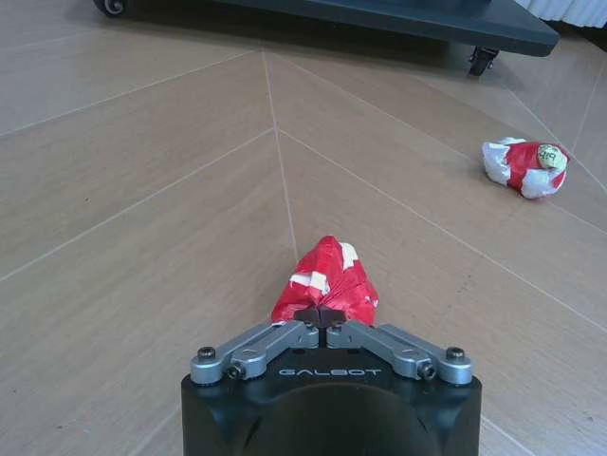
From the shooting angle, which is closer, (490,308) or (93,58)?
(490,308)

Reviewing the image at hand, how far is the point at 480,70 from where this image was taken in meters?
0.61

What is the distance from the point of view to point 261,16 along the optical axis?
0.61 m

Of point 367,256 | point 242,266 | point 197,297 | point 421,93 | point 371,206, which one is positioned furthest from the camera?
point 421,93

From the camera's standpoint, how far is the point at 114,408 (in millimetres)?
198

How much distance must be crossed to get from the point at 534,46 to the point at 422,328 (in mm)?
505

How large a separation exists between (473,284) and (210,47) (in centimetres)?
44.3

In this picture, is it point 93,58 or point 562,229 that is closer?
point 562,229

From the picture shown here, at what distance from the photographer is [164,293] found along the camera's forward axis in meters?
0.25

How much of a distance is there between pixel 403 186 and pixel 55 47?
0.43 metres

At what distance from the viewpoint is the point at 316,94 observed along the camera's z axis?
472 mm

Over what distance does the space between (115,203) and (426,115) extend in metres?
0.40

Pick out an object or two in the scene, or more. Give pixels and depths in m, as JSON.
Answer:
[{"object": "red-and-white wrapper", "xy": [324, 281], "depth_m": 0.214}]

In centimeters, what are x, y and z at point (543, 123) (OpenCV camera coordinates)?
(36.5, -16.0, 54.7)

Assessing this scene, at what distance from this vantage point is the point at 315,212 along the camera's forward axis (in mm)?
329

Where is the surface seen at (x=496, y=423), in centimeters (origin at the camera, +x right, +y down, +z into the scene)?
(12.3, 12.0, 23.0)

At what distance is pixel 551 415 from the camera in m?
0.24

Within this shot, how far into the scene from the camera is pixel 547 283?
322mm
